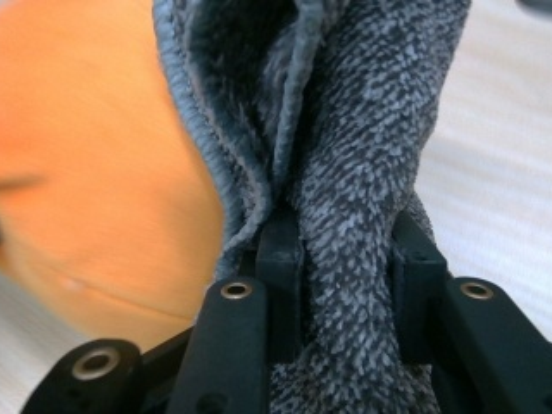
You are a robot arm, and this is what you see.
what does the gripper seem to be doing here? gripping a cloth
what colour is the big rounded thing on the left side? it's orange.
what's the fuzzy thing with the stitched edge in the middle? it's a fuzzy cloth, maybe a towel.
depth of the grey cloth at pixel (x=342, y=130)
(in cm) 7.7 cm.
how far the grey cloth at pixel (x=342, y=130) from the spot at (x=188, y=263)
(in cm) 6.1 cm.
Please report the distance between the lens and the spot at (x=433, y=325). (in cm) 7.0 cm.
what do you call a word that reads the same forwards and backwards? a palindrome
